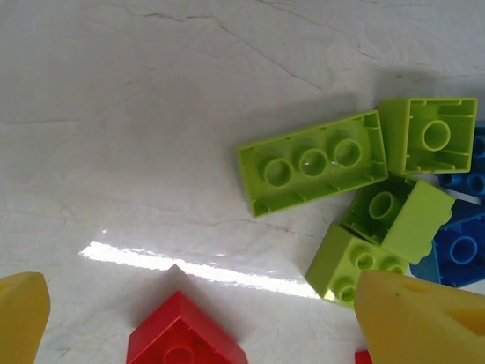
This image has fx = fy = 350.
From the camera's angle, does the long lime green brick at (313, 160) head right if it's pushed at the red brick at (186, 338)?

no

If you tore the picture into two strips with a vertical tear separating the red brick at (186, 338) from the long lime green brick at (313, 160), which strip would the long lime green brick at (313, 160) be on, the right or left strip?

right

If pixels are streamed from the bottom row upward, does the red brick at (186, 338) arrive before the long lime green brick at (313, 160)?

yes

